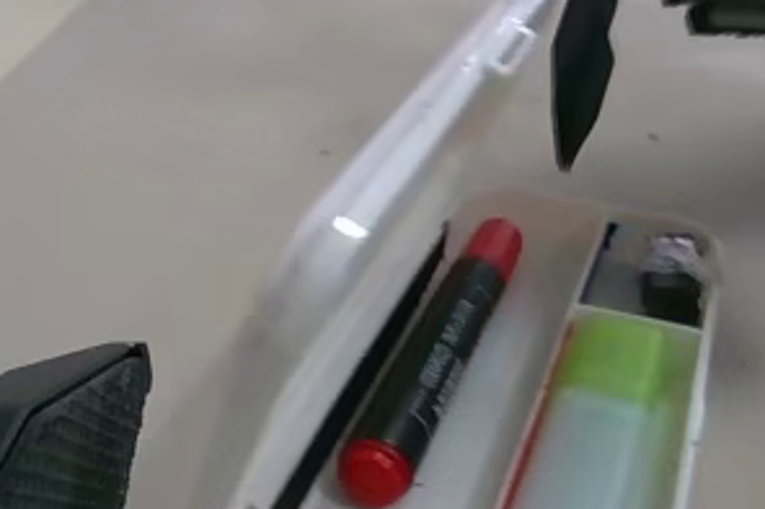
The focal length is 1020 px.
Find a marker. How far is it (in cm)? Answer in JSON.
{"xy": [394, 432], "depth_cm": 24.1}
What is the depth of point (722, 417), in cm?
27.1
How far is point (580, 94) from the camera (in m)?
0.342
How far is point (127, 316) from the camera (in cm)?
30.5
